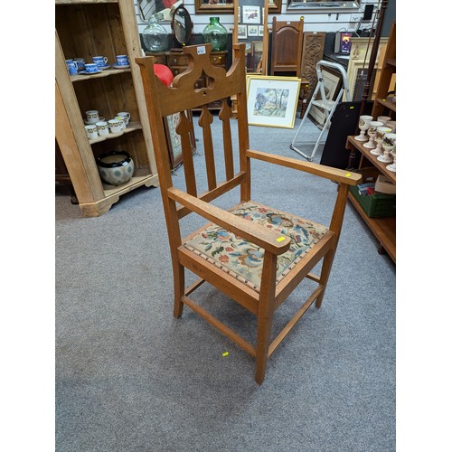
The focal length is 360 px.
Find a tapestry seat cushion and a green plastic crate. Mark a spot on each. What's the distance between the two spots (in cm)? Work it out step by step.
Tapestry seat cushion: pixel (249, 252), depth: about 138.2 cm
Green plastic crate: pixel (376, 203), depth: about 212.3 cm
Gap in the image plane: about 82.5 cm
Depth gap = 212.3 - 138.2 = 74.1 cm
Total distance = sqrt(gap in the image plane^2 + depth gap^2) = sqrt(82.5^2 + 74.1^2) = 110.9 cm
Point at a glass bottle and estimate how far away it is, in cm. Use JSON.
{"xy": [155, 36], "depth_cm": 364.2}
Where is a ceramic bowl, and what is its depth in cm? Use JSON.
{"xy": [116, 167], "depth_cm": 245.8}
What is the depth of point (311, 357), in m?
1.55
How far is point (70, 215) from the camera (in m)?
2.46
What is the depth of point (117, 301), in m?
1.82
